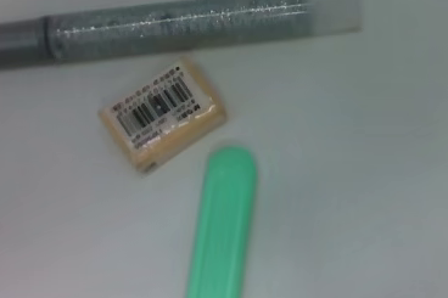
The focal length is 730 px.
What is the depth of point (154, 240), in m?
0.222
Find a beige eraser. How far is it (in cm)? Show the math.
Pixel: (160, 118)
Edges: (118, 145), (209, 84)
Span in pixels = √((209 − 118)² + (145 − 84)²) = 110 px
Real span ≈ 3.2 cm
Distance from the camera = focal length × real span ÷ span in pixels = 730 × 3.2 ÷ 110 = 21.2 cm
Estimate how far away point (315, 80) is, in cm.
23.8
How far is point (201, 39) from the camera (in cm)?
23.5
